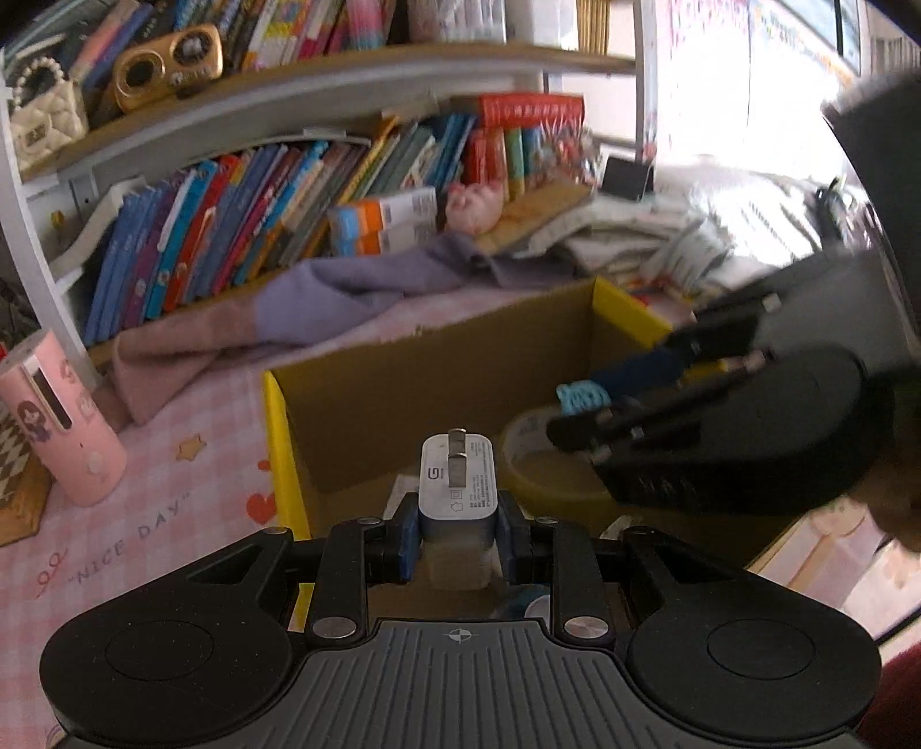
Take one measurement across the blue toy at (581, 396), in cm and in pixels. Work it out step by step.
True size ≈ 2.4 cm
Endpoints: (559, 401), (606, 392)
Size in the image = sqrt((606 - 559)^2 + (401 - 392)^2) = 48 px
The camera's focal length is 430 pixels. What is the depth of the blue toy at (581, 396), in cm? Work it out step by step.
Distance from the camera = focal length * true size / size in the image = 430 * 2.4 / 48 = 21.5 cm
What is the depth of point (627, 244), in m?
0.48
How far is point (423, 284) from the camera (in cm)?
54.4
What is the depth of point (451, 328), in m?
0.27
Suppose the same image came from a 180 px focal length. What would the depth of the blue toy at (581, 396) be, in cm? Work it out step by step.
Distance from the camera = focal length * true size / size in the image = 180 * 2.4 / 48 = 9.0 cm
